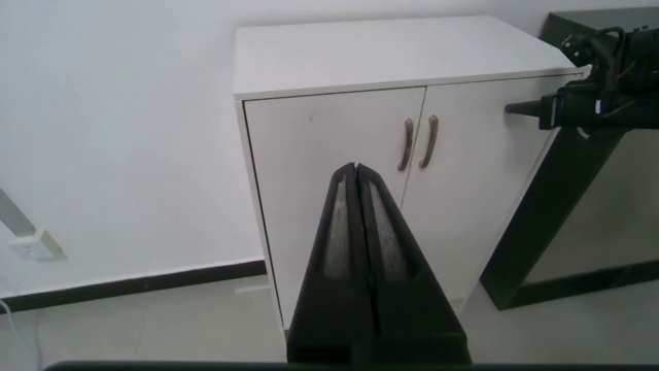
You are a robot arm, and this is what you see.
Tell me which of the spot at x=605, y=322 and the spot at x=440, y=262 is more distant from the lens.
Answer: the spot at x=605, y=322
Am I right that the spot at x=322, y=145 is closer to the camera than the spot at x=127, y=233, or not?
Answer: yes
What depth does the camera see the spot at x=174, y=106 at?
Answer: 74.7 cm
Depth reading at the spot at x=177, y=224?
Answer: 97.7 cm
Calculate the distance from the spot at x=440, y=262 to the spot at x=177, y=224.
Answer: 73.0 cm
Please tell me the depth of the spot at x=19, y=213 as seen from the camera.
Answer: 85.2 cm
